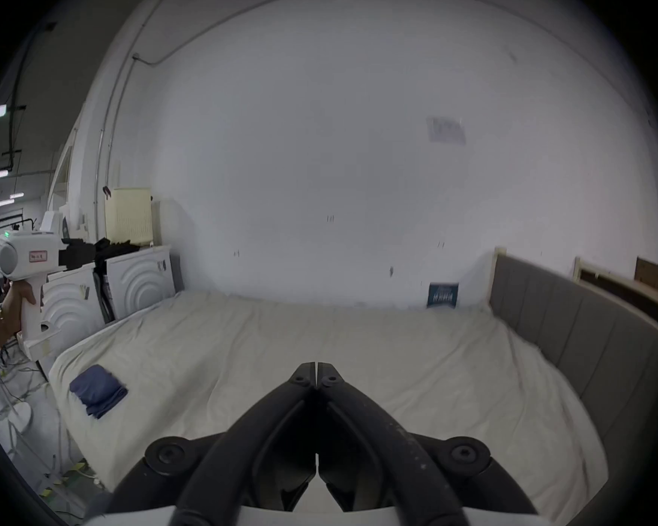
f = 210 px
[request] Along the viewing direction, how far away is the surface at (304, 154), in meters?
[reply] 1.111 m
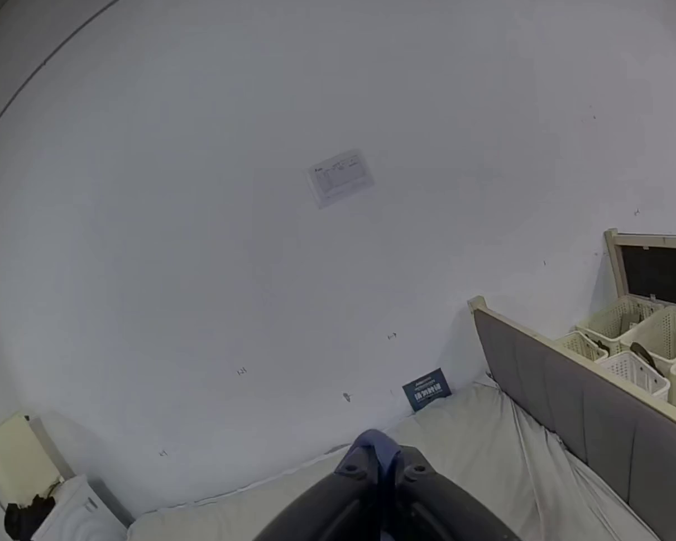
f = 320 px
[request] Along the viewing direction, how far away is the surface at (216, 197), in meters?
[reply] 1.158 m
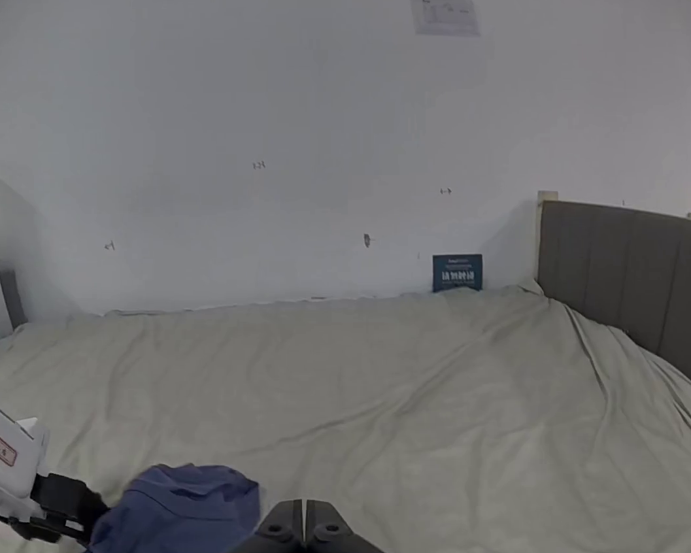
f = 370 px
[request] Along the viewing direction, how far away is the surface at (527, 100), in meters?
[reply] 1.121 m
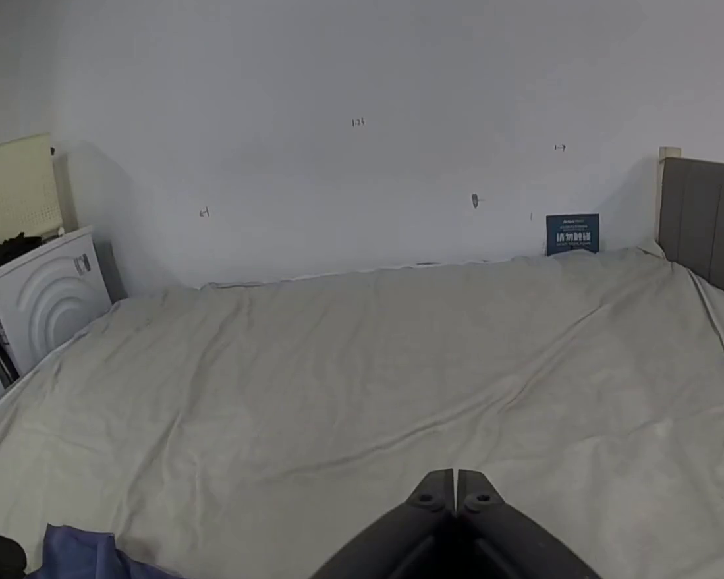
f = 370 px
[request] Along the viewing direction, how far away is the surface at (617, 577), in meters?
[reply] 0.199 m
